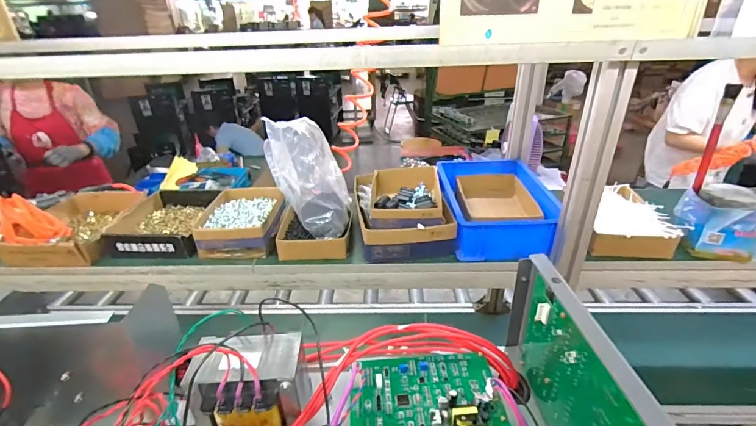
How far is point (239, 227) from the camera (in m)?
0.770
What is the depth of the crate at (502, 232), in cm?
81.4
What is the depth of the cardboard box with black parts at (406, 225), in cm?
79.8
